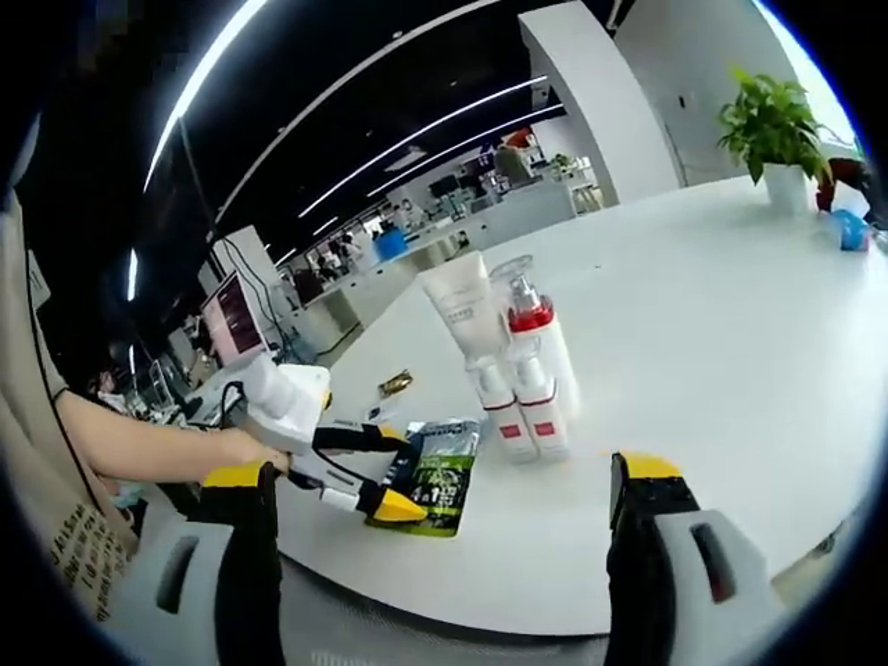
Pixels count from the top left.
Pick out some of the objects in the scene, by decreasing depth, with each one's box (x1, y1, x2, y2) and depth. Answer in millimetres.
1. computer monitor: [429, 175, 459, 198], 4909 mm
2. blue box: [373, 229, 408, 261], 2929 mm
3. computer monitor: [201, 272, 266, 366], 664 mm
4. green black snack pouch: [368, 419, 480, 537], 289 mm
5. white cosmetic tube: [419, 251, 508, 358], 243 mm
6. red white pump bottle: [506, 273, 580, 418], 221 mm
7. small white bottle: [466, 355, 538, 463], 214 mm
8. small white bottle: [511, 340, 569, 459], 198 mm

